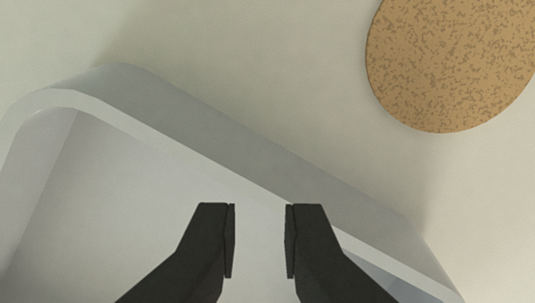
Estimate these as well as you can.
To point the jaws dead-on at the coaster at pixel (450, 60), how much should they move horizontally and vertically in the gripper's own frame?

Right by 97 mm, then up by 33 mm

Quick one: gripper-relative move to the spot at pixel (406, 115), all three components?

Right by 78 mm, then up by 4 mm, then forward by 105 mm

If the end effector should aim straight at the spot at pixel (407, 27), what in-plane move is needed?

Right by 73 mm, then up by 49 mm

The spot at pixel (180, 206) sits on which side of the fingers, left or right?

Left

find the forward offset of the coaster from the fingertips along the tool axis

105 mm

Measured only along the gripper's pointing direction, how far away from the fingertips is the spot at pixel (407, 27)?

105 mm

